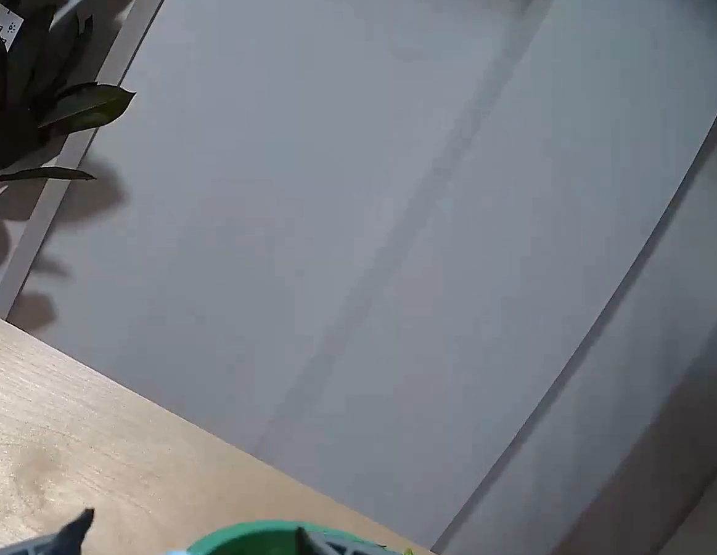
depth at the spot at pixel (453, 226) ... 147.9 cm.
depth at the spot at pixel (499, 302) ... 152.4 cm.
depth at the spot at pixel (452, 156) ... 153.1 cm.
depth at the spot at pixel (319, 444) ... 150.3 cm.
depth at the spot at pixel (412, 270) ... 147.6 cm.
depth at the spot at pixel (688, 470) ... 191.8 cm.
